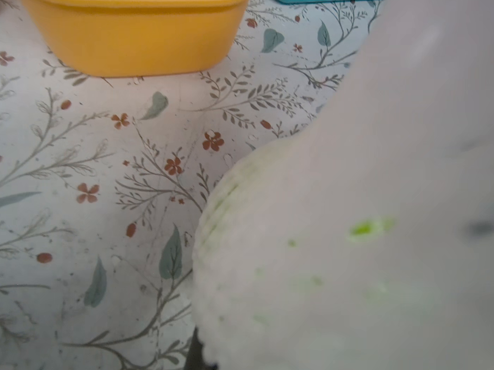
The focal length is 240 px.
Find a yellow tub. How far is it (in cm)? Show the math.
Location: (112, 33)
Edge pixels: (41, 32), (236, 32)
Size in pixels = 236 − 41 = 195 px
Real size ≈ 12.2 cm
Depth = focal length × real size ÷ size in pixels = 240 × 12.2 ÷ 195 = 15.0 cm
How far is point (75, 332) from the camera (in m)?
0.127
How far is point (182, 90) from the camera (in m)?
0.184
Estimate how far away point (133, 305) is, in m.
0.135
